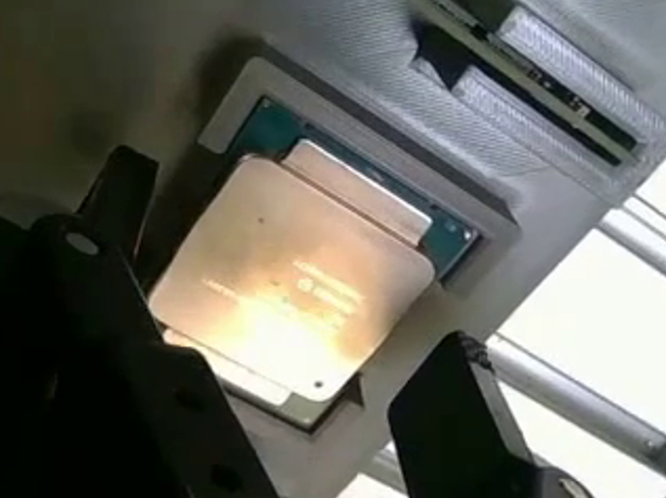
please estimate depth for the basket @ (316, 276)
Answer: Basket not found.
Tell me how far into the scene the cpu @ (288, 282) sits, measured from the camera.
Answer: 5.8 inches.
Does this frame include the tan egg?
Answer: No.
